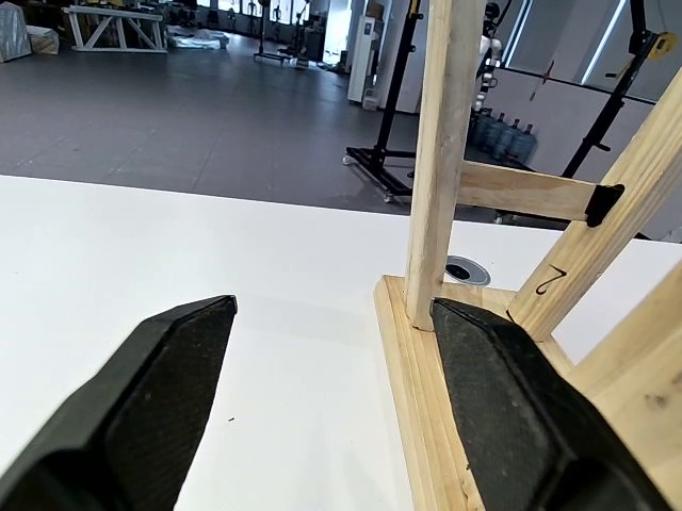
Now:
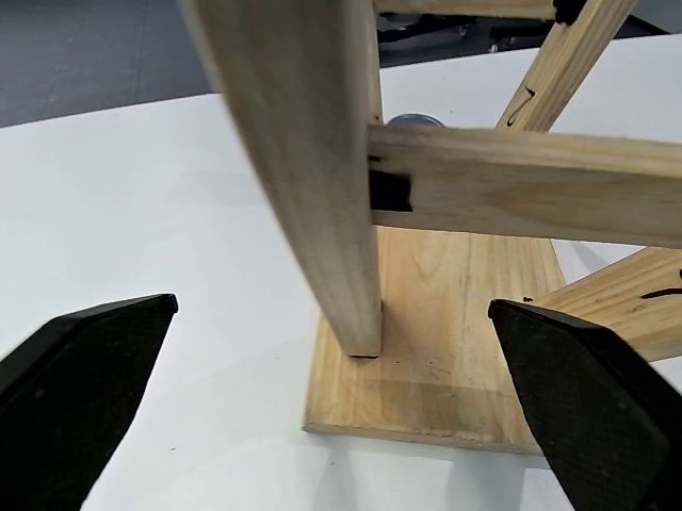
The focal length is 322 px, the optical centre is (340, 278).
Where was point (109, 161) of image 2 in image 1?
[216, 237]
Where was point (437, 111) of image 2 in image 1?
[481, 260]
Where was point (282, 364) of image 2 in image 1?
[357, 448]
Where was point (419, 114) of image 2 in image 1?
[468, 259]
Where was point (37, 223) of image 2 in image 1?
[148, 270]
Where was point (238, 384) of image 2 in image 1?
[315, 458]
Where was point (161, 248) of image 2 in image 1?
[253, 316]
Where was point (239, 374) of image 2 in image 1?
[316, 448]
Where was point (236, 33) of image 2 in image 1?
moved
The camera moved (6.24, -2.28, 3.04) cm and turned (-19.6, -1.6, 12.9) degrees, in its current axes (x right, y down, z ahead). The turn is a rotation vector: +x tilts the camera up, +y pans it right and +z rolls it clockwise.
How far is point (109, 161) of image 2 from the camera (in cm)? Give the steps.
Same point in image 1: (216, 237)
Lens distortion: small
With the camera's turn undone = (216, 237) rotated by (19.6, 1.6, -12.9) degrees = (196, 149)
Shift in x = 196 - 109 = 87 px
Pixels from centre = 196 - 340 = -144 px
Depth = (focal length · move right - pixels from centre · move ahead) / shift = (322 · 6.24 - (-144) · 3.04) / 87 = (2009.28 - (-437.76)) / 87 = 2447.04 / 87 = 28.1 cm
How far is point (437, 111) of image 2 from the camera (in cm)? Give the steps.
Same point in image 1: (481, 260)
Lens distortion: small
With the camera's turn undone = (481, 260) rotated by (19.6, 1.6, -12.9) degrees = (485, 105)
Shift in x = 485 - 437 = 48 px
Pixels from centre = 485 - 340 = 145 px
Depth = (focal length · move right - pixels from centre · move ahead) / shift = (322 · 6.24 - 145 · 3.04) / 48 = (2009.28 - 440.8) / 48 = 1568.48 / 48 = 32.7 cm
